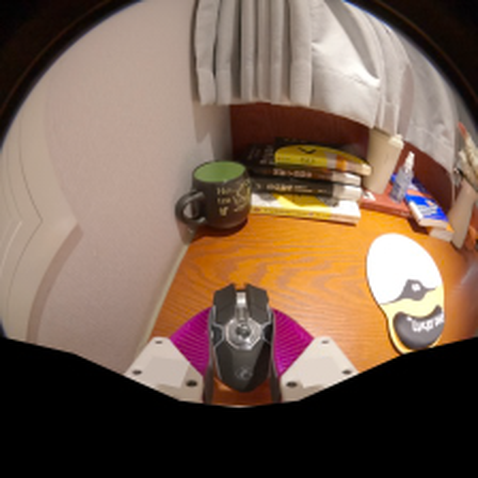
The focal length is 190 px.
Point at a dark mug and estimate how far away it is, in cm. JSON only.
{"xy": [220, 197], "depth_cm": 25.0}
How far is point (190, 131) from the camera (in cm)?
25.2
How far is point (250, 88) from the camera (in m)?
0.225
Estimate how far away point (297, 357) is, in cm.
8.0
